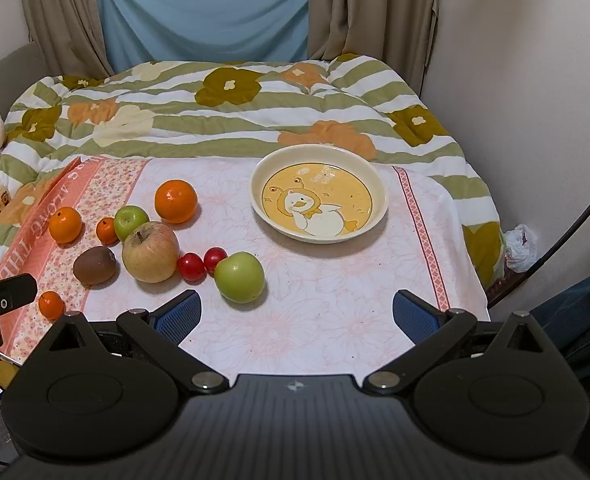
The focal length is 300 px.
- What is the Euclidean distance between the spot at [451, 191] and the spot at [234, 333]?
[a] 65.8 cm
[b] 44.4 cm
- [a]
- Can you tell me which is farther away, the spot at [487, 39] or the spot at [263, 237]?
[a] the spot at [487, 39]
[b] the spot at [263, 237]
- [a]
- The spot at [448, 248] vs the spot at [451, 191]: is the first one farther from the camera?
[a] No
[b] Yes
- [a]
- Is the spot at [234, 333] less than 20 cm out from the lens?
[a] No
[b] Yes
- [a]
- Range to the spot at [399, 244]?
[a] 74.2 cm
[b] 40.4 cm
[c] 136.5 cm
- [b]
- Checking: how far is the spot at [205, 34] from my camera right now?
[a] 127.2 cm
[b] 204.2 cm
- [a]
